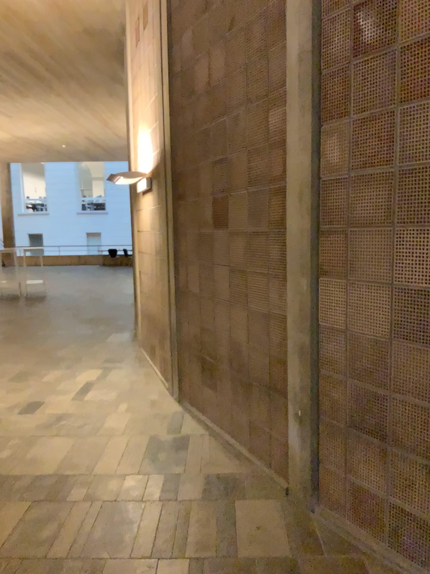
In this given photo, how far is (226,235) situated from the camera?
334 cm

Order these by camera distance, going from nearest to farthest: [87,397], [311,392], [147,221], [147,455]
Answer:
[311,392] < [147,455] < [87,397] < [147,221]

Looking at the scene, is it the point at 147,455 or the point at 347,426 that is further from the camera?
the point at 147,455

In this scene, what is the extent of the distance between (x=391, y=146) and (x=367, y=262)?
0.52 meters

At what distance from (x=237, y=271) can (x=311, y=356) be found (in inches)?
34.8

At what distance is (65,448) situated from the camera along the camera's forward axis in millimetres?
3463

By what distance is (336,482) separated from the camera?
8.22ft

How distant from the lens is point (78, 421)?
12.9ft

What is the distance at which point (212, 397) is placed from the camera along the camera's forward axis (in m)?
3.72

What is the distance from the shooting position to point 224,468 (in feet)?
10.4

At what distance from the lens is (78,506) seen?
274 cm

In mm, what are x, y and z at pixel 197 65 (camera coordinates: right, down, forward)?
(-140, -1632, 3561)

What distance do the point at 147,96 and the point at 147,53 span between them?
37 centimetres

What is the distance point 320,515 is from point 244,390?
3.08 feet

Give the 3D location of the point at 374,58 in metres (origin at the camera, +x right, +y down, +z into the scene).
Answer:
(0.69, -1.00, 2.11)

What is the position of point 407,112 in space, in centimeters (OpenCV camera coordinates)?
(80, -72, 200)

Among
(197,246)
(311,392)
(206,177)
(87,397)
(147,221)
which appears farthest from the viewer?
(147,221)

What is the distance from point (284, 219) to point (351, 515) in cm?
157

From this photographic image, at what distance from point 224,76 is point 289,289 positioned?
156 centimetres

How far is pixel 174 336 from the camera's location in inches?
172

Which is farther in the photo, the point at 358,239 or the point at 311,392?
the point at 311,392

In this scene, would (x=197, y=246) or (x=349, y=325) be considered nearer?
(x=349, y=325)

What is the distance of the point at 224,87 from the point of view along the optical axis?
3213mm
